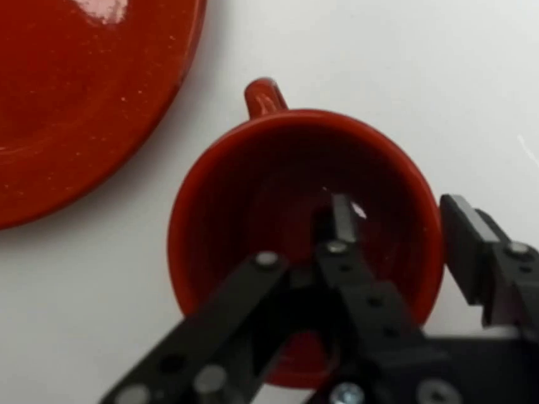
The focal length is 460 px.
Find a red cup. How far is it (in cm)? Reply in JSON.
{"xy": [252, 223], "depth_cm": 21.2}
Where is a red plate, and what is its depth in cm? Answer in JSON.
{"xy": [41, 89], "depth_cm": 25.4}
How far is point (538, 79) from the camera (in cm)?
22.0
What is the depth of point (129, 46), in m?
0.245
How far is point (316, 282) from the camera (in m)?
0.119
